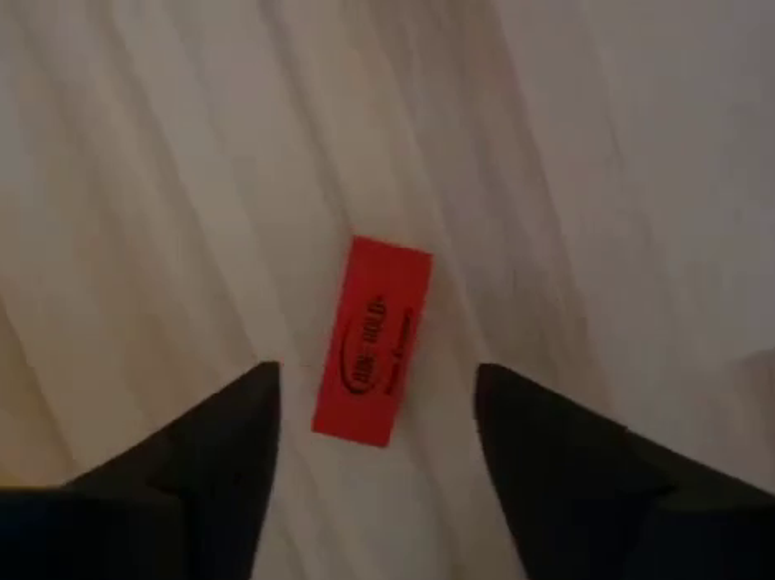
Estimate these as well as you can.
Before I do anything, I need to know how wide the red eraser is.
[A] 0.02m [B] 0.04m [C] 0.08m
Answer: A
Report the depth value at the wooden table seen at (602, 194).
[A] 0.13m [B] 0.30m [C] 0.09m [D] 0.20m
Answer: A
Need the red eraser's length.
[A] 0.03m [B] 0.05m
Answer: B
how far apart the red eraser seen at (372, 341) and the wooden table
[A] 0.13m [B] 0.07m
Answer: B
